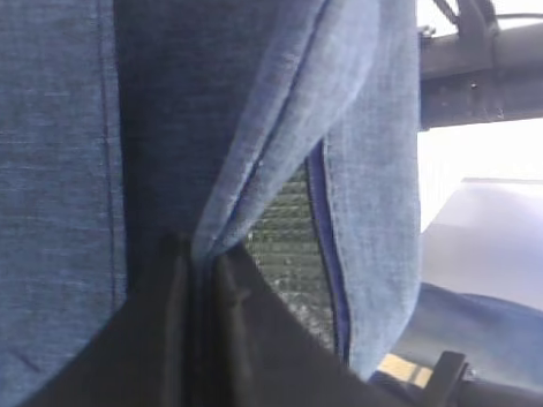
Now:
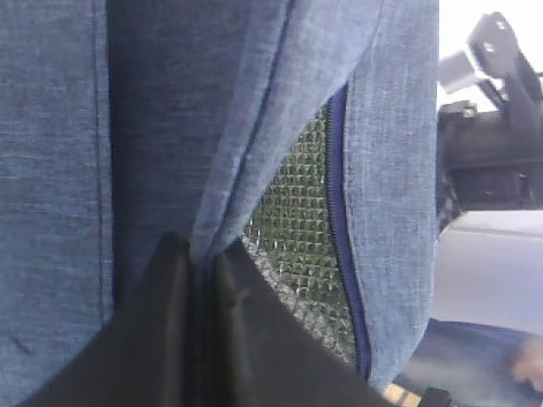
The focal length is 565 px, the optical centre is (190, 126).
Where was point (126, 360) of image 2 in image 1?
on the gripper
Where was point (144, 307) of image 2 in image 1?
on the gripper
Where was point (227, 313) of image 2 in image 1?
on the gripper
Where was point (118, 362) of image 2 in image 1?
on the gripper
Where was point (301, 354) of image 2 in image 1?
on the gripper
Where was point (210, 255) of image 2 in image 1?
on the gripper
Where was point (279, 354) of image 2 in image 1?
on the gripper
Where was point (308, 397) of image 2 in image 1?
on the gripper
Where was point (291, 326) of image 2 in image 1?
on the gripper
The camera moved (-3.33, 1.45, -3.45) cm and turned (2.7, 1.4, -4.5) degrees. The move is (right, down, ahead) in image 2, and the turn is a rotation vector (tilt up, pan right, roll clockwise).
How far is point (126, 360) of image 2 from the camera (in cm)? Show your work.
In image 1: it moves with the camera, so can't triangulate
Estimated depth: about 7.3 cm
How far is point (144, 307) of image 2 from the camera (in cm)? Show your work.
In image 1: it moves with the camera, so can't triangulate
Estimated depth: about 8.8 cm
